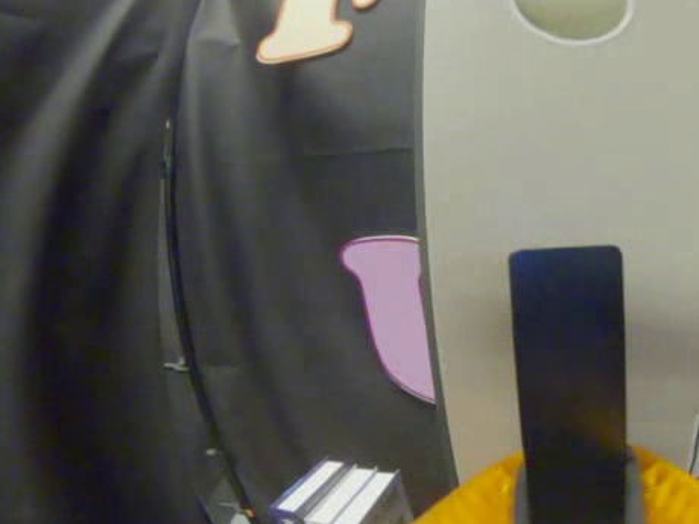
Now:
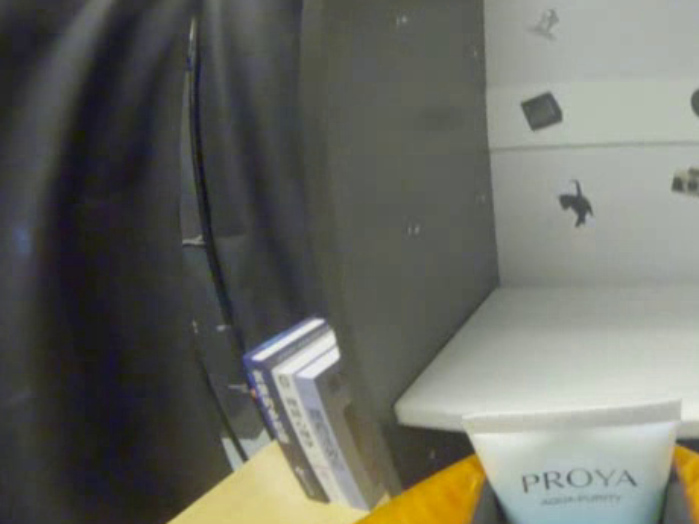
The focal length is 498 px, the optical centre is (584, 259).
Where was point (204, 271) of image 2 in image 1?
[190, 399]
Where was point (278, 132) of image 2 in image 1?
[268, 260]
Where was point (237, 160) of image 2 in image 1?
[222, 285]
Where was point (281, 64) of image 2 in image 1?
[269, 183]
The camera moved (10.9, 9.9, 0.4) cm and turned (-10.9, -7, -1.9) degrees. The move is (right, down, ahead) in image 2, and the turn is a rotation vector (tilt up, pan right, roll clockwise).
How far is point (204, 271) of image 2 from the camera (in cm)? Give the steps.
Match in image 1: (190, 399)
Lens distortion: too large to triangulate
Depth ≈ 73.1 cm
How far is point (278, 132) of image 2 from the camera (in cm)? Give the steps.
Match in image 1: (268, 260)
Lens distortion: too large to triangulate
Depth ≈ 69.2 cm
